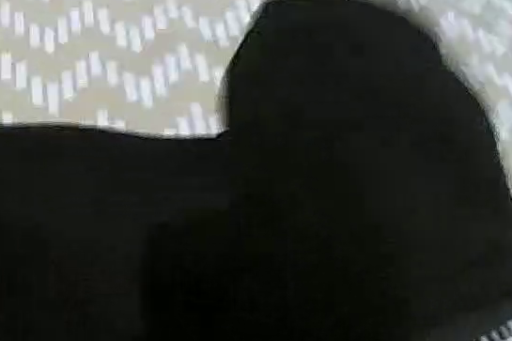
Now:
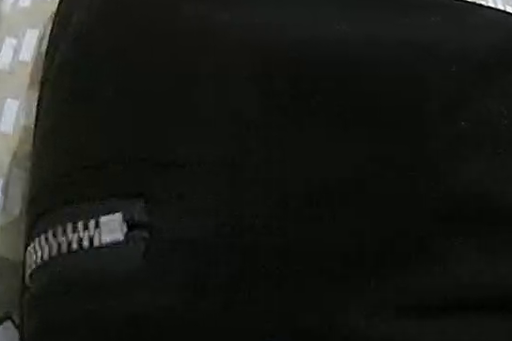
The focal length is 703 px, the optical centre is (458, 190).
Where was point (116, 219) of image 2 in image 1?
out of view
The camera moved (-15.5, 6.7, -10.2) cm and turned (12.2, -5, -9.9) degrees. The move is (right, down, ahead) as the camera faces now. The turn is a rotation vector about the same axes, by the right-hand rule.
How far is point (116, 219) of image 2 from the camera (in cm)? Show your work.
In image 1: out of view, so can't triangulate
Estimated depth ~ 13.8 cm
